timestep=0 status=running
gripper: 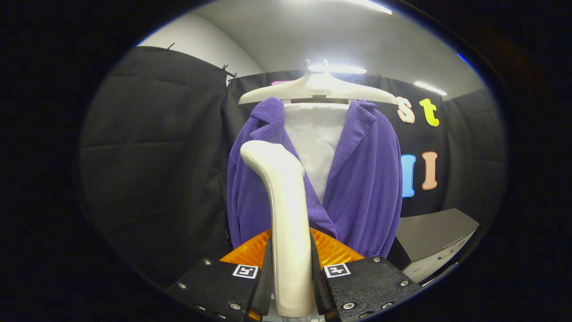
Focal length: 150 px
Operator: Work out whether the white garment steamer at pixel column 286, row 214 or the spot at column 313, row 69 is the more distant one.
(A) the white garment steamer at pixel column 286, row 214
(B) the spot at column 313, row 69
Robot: B
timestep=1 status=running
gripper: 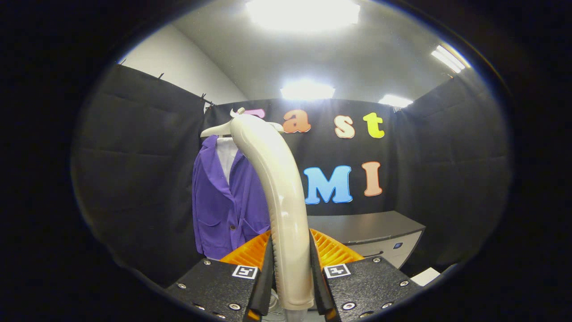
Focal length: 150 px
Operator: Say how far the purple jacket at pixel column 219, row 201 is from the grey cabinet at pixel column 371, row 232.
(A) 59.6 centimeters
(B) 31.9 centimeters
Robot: A
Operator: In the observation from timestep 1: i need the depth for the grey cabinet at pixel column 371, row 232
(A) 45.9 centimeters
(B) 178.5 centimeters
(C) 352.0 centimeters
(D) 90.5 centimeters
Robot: A
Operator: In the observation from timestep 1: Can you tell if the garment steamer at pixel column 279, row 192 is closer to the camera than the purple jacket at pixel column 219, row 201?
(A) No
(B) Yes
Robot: B
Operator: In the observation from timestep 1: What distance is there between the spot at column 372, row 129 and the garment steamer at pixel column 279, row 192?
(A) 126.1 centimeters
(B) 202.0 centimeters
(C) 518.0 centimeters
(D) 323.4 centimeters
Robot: A
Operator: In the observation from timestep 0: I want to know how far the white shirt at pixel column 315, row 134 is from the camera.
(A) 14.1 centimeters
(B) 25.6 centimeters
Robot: B
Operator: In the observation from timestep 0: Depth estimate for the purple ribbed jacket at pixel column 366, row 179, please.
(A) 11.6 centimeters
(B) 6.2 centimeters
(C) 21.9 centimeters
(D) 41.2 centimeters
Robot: C
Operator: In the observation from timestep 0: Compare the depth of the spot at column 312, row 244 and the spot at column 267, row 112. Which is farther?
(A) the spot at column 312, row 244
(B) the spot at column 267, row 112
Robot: B
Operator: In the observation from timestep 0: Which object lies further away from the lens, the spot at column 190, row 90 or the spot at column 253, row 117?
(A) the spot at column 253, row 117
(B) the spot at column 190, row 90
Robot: B
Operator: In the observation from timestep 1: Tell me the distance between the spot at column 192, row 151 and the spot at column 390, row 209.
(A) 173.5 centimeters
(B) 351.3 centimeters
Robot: A
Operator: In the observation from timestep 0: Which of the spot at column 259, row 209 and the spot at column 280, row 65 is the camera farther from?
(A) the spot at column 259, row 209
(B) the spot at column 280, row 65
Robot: B
